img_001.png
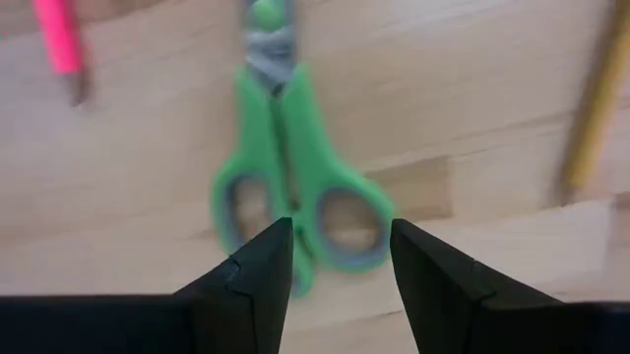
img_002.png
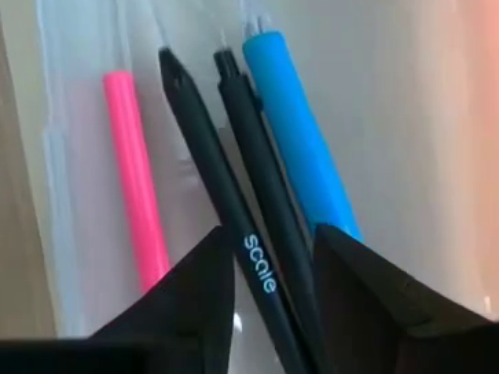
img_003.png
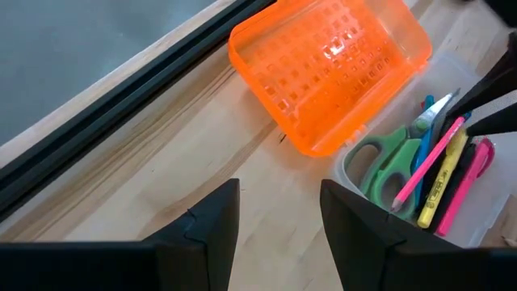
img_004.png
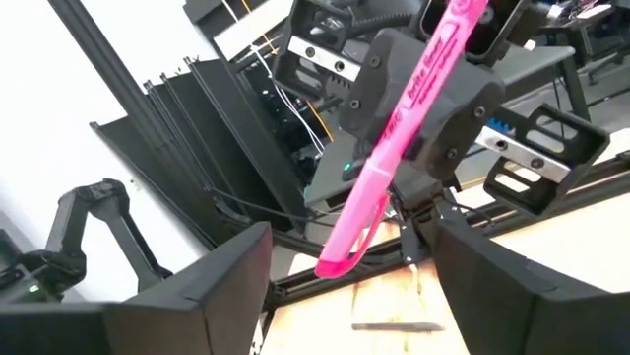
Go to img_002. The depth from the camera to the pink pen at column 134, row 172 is 13.7 cm.
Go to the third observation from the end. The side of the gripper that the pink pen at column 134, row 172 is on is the left.
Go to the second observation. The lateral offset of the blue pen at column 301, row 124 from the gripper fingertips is 1.1 cm right.
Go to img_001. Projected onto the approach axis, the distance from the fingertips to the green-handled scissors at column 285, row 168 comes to 2.5 cm.
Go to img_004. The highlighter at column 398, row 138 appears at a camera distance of 10.9 cm.
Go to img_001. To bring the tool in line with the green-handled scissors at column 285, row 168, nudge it left.
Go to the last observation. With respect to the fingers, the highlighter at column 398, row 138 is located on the right.
